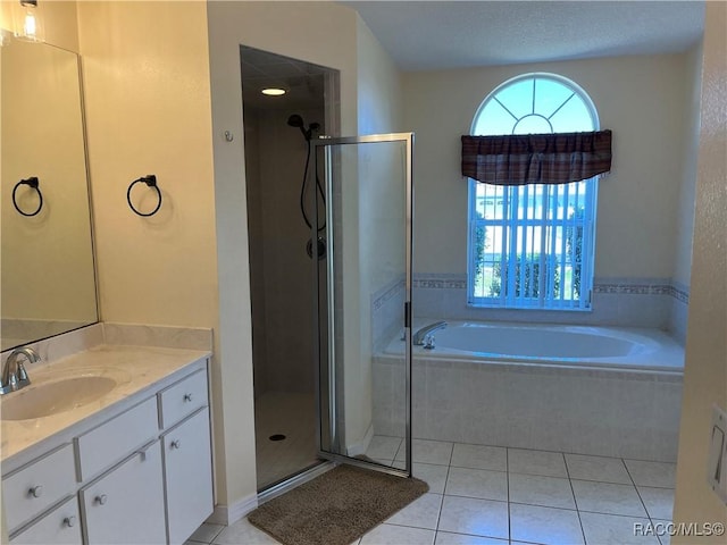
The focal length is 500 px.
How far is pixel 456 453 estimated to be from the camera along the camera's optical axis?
3115mm

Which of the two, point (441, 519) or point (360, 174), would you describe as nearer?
point (441, 519)

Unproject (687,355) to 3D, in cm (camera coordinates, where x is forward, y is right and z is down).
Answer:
(89, 58, 15)

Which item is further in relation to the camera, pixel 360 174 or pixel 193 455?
pixel 360 174

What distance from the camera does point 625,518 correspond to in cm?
244

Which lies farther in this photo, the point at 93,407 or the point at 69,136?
the point at 69,136

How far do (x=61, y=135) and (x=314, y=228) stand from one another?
4.44 ft

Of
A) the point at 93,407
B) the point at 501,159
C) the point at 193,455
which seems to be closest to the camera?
the point at 93,407

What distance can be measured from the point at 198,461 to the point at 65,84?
175 cm

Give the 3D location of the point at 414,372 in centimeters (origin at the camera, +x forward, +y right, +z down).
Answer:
(330, 33, 66)

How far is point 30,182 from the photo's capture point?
2.05 metres

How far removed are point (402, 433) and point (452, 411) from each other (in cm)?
36

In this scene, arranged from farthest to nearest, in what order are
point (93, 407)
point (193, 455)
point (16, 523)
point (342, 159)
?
point (342, 159) > point (193, 455) > point (93, 407) > point (16, 523)

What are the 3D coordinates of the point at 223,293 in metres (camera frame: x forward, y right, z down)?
(2.29, -0.64, 0.10)

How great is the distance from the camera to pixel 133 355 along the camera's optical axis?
2.22m

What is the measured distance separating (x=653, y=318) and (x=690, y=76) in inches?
70.6

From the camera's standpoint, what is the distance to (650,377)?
2945 millimetres

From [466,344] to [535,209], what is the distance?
1.23 meters

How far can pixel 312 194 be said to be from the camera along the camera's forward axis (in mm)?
3043

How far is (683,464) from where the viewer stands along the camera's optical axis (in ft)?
2.93

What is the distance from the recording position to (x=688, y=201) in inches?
140

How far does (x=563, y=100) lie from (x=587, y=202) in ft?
2.74

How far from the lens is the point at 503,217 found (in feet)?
13.6
